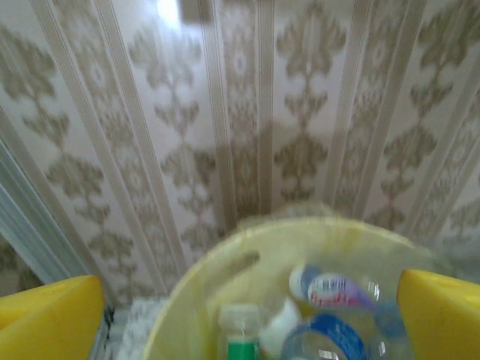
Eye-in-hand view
1. Does the red-and-white label @ (x=338, y=289) come after or before the image centre in a right-to-left scan?
A. before
B. after
A
2. In a swap of the green label @ (x=242, y=343) and the red-and-white label @ (x=338, y=289), is the green label @ (x=242, y=343)'s trip across the image toward the left or right?
A. left
B. right
B
